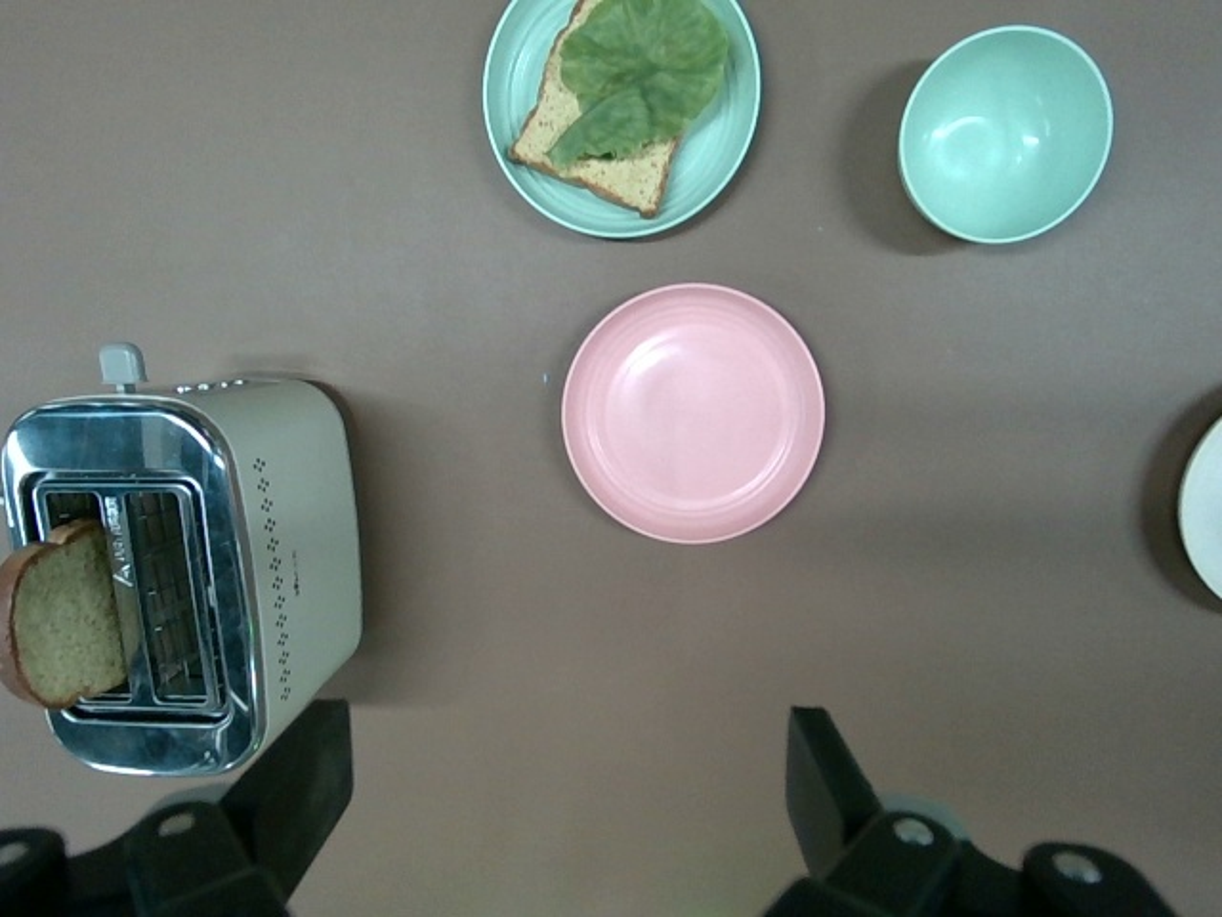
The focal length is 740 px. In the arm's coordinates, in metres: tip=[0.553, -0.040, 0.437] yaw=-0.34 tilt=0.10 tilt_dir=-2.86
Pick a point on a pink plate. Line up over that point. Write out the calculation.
Pink plate: at (694, 415)
Going straight down, the gripper lands at: (650, 463)
Gap right in the picture ≈ 0.035 m
Gap up in the picture ≈ 0.039 m
Picture right, in the arm's axes = (cos(yaw), sin(yaw)) = (cos(-0.34), sin(-0.34)) = (0.943, -0.333)
Picture up, in the arm's axes = (-sin(yaw), cos(yaw)) = (0.333, 0.943)
Move = gap right × picture right + gap up × picture up = 0.035 × (0.943, -0.333) + 0.039 × (0.333, 0.943) = (0.046, 0.025) m
Goal = tip + move = (0.553, -0.040) + (0.046, 0.025) = (0.599, -0.015) m
Distance to move = √(0.046² + 0.025²) = 0.052 m
Lined up to begin with (within 0.02 m)? 0.052 ≥ 0.02, so no
